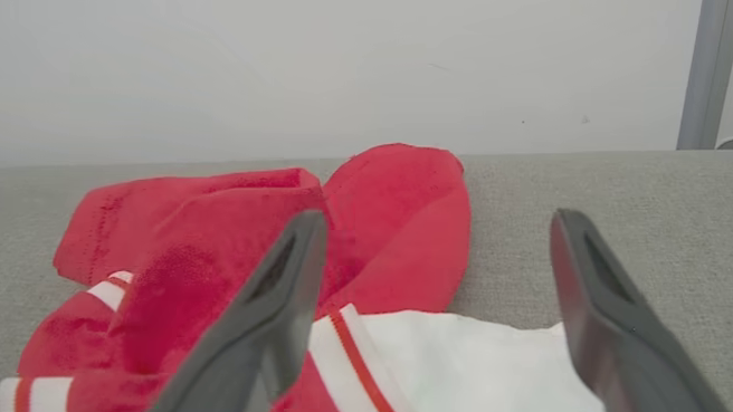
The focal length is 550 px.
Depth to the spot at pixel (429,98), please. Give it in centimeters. 56.2
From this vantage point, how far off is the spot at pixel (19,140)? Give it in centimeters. 65.6
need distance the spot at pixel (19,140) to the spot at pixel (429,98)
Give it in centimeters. 46.8
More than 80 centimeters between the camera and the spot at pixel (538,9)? no
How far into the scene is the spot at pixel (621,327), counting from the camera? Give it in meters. 0.079
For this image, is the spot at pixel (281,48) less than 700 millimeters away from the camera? yes
